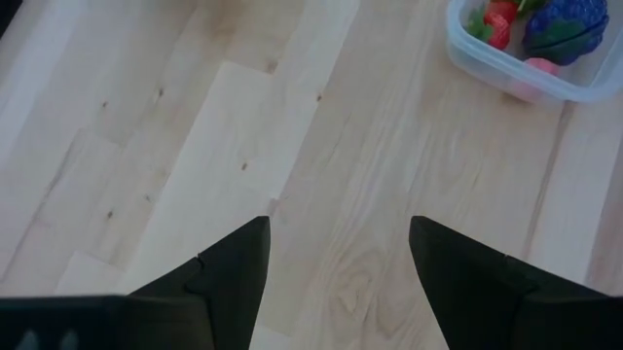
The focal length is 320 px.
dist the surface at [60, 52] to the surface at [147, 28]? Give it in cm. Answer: ~8.2 centimetres
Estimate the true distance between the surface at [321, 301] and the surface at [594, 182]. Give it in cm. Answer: ~22.9 centimetres
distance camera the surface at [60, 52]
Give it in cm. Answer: ~28.4 centimetres
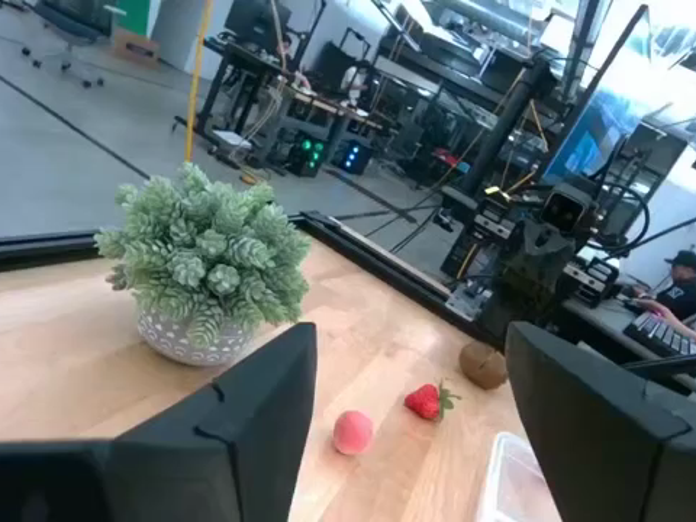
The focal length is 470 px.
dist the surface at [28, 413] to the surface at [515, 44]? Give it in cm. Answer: ~465.8 centimetres
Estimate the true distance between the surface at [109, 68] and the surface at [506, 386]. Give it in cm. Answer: ~495.6 centimetres
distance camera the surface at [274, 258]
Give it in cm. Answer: ~34.6 centimetres
